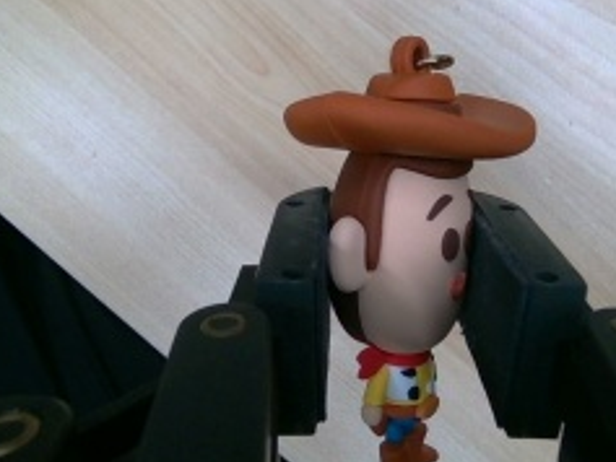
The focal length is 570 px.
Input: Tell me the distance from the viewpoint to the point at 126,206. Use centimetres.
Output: 27.8 centimetres.
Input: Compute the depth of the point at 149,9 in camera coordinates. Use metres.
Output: 0.271 metres.
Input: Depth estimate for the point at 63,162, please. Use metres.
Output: 0.281 metres.
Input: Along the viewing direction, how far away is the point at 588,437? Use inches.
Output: 2.6 inches.
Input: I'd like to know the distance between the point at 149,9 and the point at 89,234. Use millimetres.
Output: 112 millimetres.
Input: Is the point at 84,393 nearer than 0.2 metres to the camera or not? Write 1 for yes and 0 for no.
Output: 0
